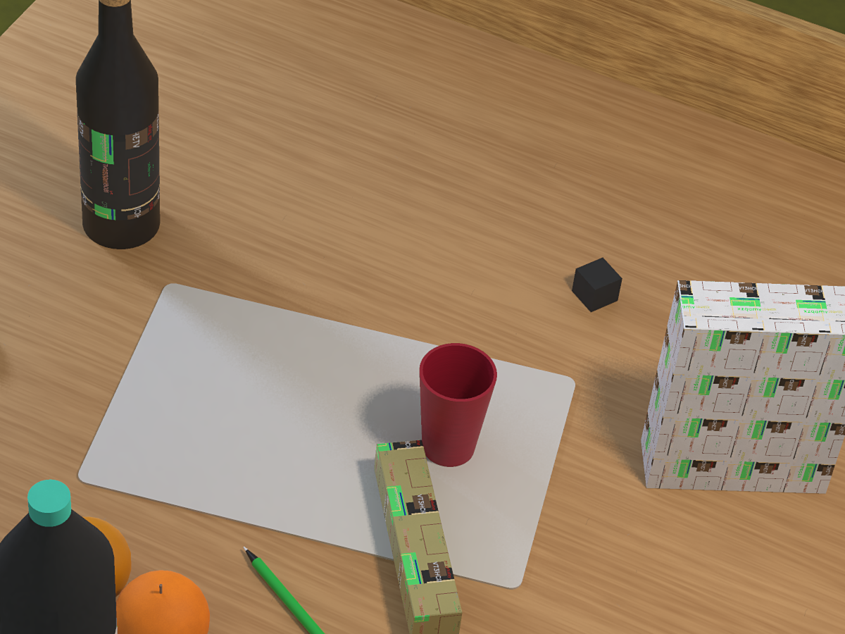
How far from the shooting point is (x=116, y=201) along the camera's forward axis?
7.044 feet

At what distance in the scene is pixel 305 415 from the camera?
2.07 m

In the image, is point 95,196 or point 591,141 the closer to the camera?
point 95,196

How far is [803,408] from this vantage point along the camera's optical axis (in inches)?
77.35

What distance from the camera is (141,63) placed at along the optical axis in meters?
2.06

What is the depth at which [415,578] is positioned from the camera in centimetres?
190.5

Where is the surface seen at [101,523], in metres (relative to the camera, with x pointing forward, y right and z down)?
(1.885, -0.269, 0.173)

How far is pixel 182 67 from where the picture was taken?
7.821 feet

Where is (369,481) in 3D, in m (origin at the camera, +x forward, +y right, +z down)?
(2.019, -0.048, 0.147)

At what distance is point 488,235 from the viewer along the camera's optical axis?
2.25 m

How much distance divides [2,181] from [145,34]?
0.877 feet

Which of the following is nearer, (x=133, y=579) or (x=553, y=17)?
(x=133, y=579)

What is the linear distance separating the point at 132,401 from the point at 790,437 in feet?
1.95

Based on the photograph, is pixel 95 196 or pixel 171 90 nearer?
pixel 95 196

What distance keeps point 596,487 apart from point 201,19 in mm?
738

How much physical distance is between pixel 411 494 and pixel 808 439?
355mm

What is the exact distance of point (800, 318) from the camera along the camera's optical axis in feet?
6.24
